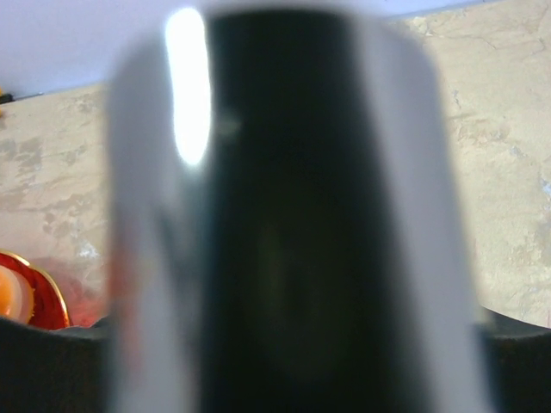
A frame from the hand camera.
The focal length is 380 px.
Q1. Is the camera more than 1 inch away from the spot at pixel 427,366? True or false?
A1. True.

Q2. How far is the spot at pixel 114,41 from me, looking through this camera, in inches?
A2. 19.2 inches.

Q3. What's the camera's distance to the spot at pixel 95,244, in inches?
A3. 14.6 inches.

